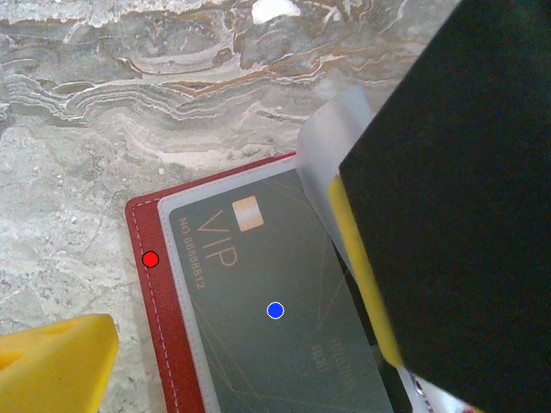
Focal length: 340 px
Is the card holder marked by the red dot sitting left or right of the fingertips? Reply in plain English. Left!
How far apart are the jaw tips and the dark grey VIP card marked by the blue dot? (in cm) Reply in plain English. Something like 1.5cm.
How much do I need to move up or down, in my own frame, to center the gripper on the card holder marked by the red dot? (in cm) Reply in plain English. That's 0.5cm up, gripper frame.
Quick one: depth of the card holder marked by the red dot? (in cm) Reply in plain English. Its depth is about 11.7cm.
